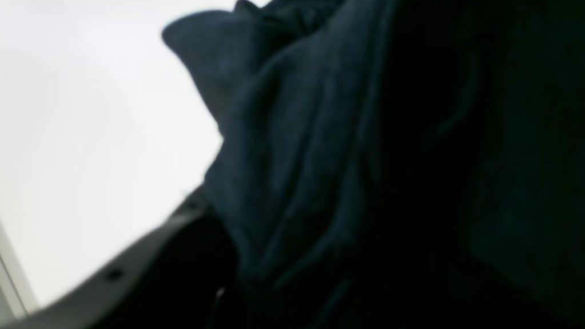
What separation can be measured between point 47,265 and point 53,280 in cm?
1.8

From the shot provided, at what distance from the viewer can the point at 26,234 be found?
334mm

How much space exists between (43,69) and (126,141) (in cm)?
9.2

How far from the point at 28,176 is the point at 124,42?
20.3 centimetres

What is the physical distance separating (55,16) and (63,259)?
0.745ft

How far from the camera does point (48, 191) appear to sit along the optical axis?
0.27 m

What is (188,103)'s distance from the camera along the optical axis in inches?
6.40

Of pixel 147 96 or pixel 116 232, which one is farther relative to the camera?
pixel 116 232

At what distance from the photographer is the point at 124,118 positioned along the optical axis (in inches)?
7.42

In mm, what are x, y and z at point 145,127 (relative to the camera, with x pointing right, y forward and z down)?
(-85, 182, -21)

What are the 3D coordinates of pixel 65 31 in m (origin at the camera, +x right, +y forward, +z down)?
(-0.141, 0.196, -0.083)

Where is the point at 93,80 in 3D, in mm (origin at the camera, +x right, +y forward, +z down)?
(-123, 193, -51)

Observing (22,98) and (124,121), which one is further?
(22,98)

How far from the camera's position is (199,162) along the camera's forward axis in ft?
0.56

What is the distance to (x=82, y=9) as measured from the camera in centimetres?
18.3

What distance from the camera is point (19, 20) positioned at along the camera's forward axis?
0.22 metres

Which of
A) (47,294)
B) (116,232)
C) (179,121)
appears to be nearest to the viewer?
(179,121)

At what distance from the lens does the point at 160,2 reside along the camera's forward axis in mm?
155

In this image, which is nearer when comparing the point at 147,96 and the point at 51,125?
the point at 147,96

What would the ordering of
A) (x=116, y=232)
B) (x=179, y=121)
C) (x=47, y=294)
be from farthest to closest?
(x=47, y=294), (x=116, y=232), (x=179, y=121)

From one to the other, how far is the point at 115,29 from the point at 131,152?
0.230 ft

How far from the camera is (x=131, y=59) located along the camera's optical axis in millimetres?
173

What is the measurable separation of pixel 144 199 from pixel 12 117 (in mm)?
166
